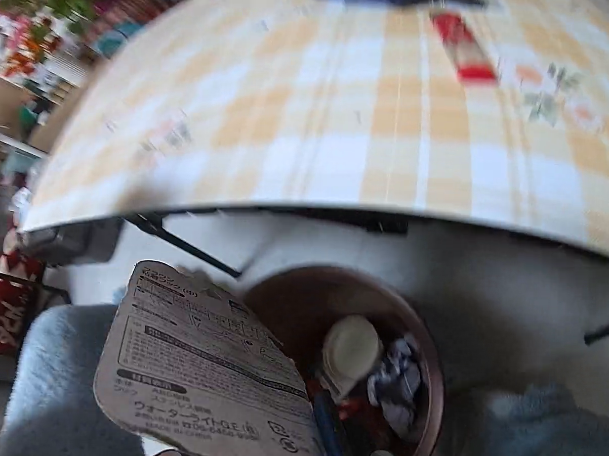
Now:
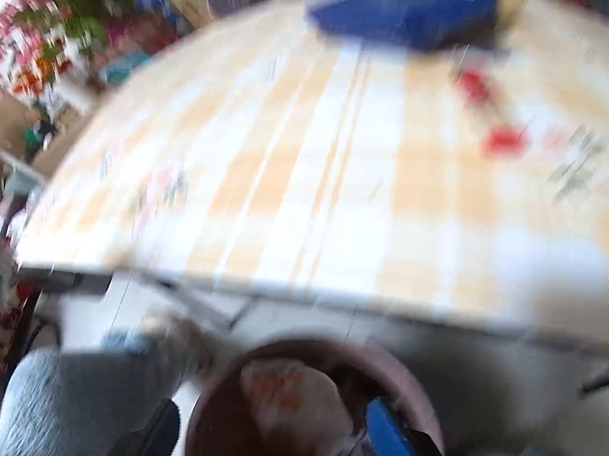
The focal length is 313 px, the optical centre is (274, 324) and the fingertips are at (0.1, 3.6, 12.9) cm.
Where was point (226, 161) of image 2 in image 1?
[223, 106]
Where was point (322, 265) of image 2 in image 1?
[313, 180]
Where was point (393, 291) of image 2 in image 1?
[378, 197]
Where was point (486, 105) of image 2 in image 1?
[458, 46]
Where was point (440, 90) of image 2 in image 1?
[415, 35]
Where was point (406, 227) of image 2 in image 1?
[389, 144]
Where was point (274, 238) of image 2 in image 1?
[269, 164]
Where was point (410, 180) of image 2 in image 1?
[391, 108]
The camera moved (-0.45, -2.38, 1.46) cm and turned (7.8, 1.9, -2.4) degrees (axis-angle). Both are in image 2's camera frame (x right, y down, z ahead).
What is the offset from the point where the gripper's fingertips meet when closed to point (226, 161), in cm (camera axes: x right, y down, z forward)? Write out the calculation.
Match in image 1: (223, 106)
Lens distortion: too large to triangulate
Depth by eye ≈ 19.5 cm
Right of the camera ≈ -3.4 cm
Down from the camera ≈ -11.4 cm
From the fingertips = (right, down, depth) − fingertips = (-3.4, -11.4, 19.5) − (0.1, 3.6, 12.9) = (-3.5, -15.0, 6.6) cm
Between the fingers? no
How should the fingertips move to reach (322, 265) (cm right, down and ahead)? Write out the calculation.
Match in image 1: (313, 180)
Lens distortion: too large to triangulate
Depth by eye ≈ 13.8 cm
Right of the camera = (x − centre x) × depth ÷ focal length = (322 − 274) × 13.8 ÷ 313 = 2.1 cm
Down from the camera = (y − centre y) × depth ÷ focal length = (265 − 324) × 13.8 ÷ 313 = -2.6 cm
From the fingertips = (right, down, depth) − fingertips = (2.1, -2.6, 13.8) − (0.1, 3.6, 12.9) = (2.0, -6.2, 0.9) cm
Between the fingers? no
